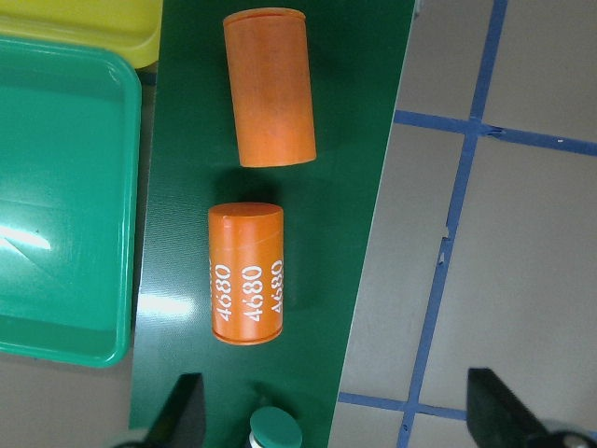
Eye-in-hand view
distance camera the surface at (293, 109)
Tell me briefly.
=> Its depth is about 23.7 cm.
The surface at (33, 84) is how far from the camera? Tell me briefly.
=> About 33.0 cm from the camera.
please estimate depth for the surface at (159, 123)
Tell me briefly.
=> It's 27.5 cm away.
